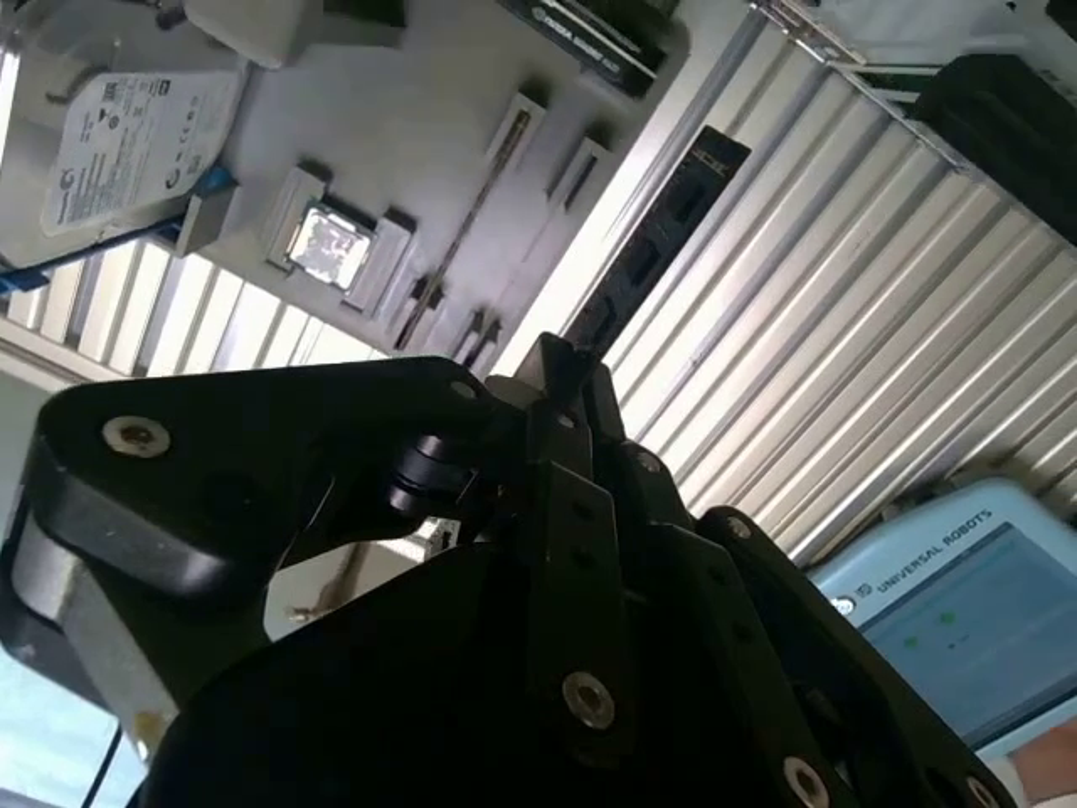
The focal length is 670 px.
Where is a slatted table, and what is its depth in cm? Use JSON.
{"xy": [875, 287], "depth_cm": 35.4}
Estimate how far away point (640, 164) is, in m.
0.328
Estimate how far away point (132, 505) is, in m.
0.065
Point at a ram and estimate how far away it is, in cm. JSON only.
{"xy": [665, 228], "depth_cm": 13.9}
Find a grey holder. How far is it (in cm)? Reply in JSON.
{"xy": [381, 263], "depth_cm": 33.9}
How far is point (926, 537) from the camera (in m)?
0.391
